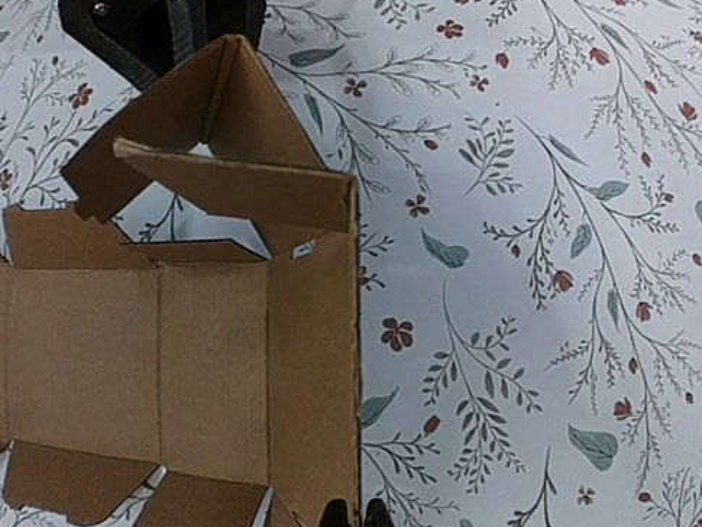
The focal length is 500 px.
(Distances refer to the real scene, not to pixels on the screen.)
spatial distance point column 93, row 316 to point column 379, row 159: 175 mm
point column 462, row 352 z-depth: 239 mm
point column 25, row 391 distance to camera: 226 mm
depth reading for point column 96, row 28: 164 mm
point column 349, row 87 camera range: 281 mm
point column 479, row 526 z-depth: 215 mm
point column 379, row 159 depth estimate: 267 mm
